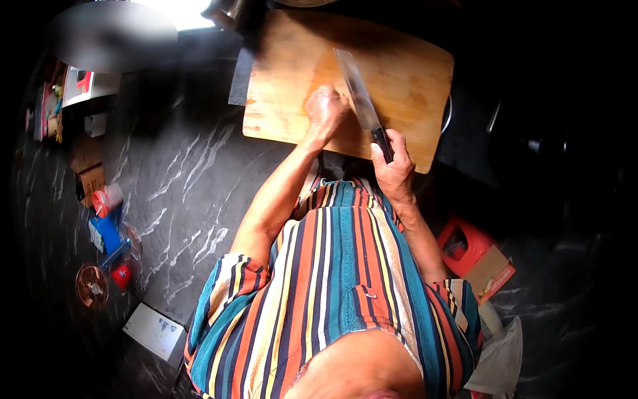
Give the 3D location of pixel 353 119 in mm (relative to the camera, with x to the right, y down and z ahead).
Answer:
(73, -170, 405)

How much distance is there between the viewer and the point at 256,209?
0.31 meters

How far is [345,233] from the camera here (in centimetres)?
29.6

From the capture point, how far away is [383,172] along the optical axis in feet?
1.06

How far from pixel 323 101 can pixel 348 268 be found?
10.24 inches

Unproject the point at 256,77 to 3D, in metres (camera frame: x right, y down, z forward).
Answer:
(-0.133, -0.265, 0.370)

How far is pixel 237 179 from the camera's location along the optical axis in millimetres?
1324

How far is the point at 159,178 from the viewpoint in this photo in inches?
54.42

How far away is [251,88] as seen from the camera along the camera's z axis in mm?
381

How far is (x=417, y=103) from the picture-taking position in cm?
37.2

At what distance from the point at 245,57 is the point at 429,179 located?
132.7 centimetres

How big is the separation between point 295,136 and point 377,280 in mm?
328

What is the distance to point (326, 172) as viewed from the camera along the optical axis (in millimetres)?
1272

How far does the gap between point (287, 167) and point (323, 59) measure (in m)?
0.25

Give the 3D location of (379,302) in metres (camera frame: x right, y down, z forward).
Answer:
(0.066, 0.111, 0.195)

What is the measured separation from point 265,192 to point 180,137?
139.2cm

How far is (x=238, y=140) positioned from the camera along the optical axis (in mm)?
1192

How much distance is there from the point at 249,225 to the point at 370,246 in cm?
18.2
